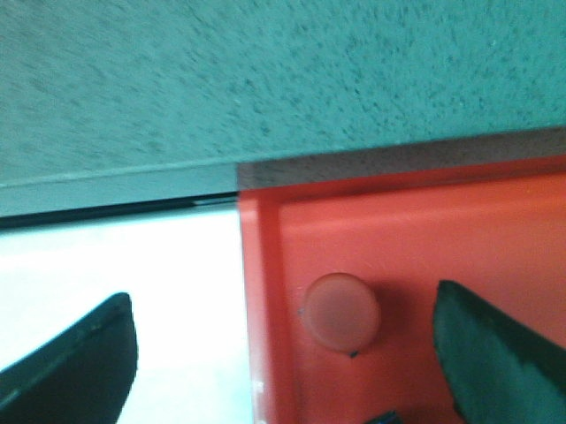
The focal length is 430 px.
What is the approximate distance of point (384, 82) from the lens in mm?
228

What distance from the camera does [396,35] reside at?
237mm

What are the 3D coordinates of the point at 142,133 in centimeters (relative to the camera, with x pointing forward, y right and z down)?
(23.1, -7.6, -3.7)

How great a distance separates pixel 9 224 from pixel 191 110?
0.620ft

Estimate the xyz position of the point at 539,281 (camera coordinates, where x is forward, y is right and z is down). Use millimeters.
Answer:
(277, 160, 50)

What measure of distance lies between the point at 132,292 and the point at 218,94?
0.504ft

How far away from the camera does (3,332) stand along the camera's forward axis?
0.298 meters

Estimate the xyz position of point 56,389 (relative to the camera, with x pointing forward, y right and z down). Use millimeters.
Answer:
(78, -41, 33)

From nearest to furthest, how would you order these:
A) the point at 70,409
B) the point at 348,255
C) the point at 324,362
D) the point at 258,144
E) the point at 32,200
the point at 70,409 → the point at 258,144 → the point at 32,200 → the point at 324,362 → the point at 348,255

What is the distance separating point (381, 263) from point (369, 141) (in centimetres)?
10.3

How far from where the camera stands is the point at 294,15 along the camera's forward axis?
0.246 m

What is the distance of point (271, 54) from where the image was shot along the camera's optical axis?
0.240 meters

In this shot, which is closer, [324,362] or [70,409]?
[70,409]

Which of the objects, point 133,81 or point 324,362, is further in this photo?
point 324,362

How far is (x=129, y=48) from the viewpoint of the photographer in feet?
0.816

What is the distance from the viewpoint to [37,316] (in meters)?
0.299

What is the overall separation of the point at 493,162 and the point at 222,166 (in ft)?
0.510

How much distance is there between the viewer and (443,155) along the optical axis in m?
0.233

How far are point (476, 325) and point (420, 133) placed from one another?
141 mm

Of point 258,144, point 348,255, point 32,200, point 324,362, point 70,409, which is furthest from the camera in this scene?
point 348,255

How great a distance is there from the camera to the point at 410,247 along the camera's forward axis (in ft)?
0.952

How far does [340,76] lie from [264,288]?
13.1cm

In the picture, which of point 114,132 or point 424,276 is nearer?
point 114,132
